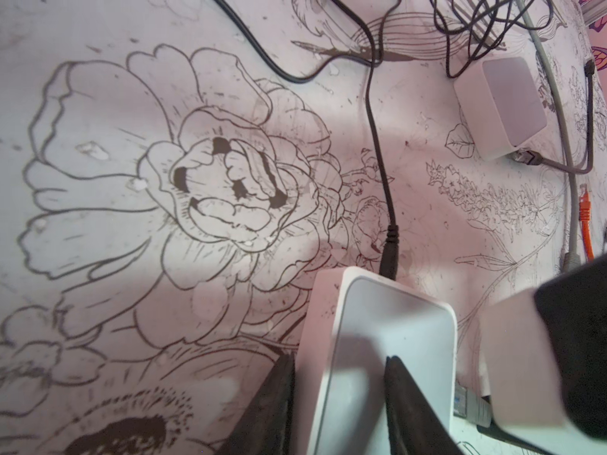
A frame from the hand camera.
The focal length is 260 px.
sideways offset the orange plug vs gripper
Use cm.
=> right 32.1
